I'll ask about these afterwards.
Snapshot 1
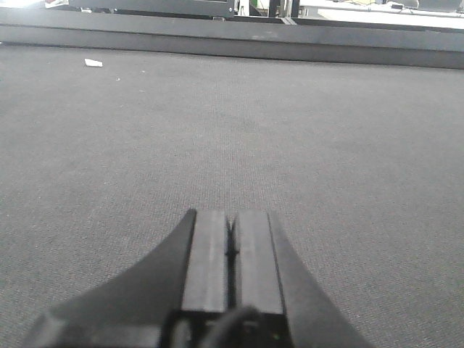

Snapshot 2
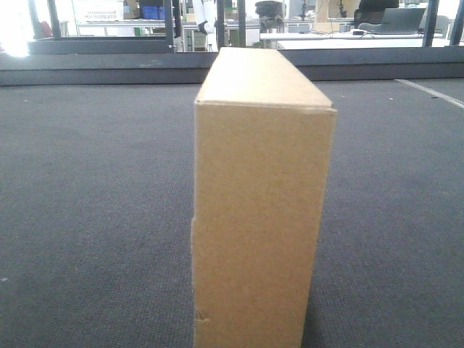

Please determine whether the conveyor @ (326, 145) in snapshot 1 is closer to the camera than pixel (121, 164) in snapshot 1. No.
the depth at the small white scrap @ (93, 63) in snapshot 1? 76.4 cm.
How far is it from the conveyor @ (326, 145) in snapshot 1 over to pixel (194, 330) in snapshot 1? 44.1 cm.
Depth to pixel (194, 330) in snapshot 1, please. 6.9 cm.
